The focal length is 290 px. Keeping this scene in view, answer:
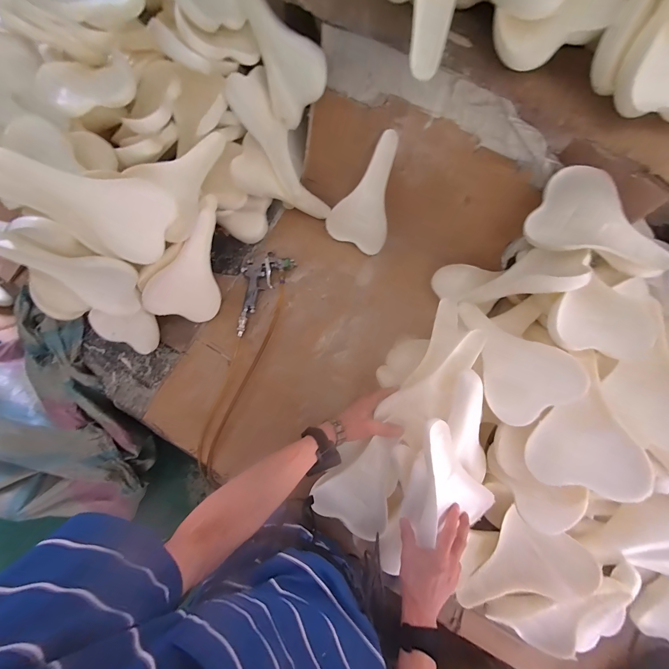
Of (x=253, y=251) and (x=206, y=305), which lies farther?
(x=253, y=251)

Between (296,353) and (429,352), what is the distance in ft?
1.04

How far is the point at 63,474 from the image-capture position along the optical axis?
1093 millimetres

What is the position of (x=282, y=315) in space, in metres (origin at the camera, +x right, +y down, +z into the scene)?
(-0.133, -0.048, 0.741)

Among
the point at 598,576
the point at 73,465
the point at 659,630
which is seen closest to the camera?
the point at 598,576

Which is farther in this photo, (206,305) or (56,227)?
(206,305)

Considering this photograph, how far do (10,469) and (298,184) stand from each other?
4.748 ft

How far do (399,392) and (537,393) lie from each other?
0.24m

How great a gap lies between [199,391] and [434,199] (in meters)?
0.73

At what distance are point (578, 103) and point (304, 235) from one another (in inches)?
22.85

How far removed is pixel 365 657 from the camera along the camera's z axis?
1.194ft

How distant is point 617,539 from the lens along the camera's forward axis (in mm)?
542

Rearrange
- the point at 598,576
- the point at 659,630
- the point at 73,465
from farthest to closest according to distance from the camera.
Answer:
the point at 73,465 → the point at 659,630 → the point at 598,576

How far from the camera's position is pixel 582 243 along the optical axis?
0.56 meters

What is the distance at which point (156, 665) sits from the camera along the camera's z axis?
7.63 inches

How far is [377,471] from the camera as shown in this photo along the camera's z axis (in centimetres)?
55.7

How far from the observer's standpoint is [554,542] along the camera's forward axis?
0.54 metres

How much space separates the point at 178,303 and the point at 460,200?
69.1 cm

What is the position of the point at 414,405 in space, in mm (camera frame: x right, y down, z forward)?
(151, 134, 547)

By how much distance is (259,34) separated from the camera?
0.58m

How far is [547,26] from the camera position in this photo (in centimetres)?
40.8

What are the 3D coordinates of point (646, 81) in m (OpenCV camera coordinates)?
(0.412, -0.333, 0.386)

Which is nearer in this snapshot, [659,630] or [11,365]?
[659,630]
